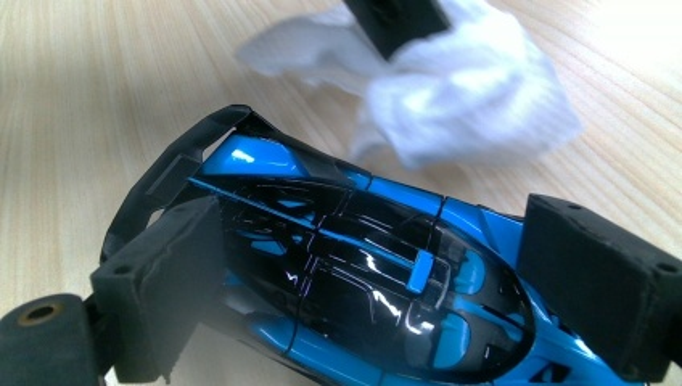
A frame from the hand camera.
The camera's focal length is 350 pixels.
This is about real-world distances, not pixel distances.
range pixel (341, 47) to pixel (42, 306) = 110 mm
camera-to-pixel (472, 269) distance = 97 mm
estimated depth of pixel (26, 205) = 147 mm
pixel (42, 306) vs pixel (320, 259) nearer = pixel (42, 306)
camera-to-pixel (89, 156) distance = 159 mm
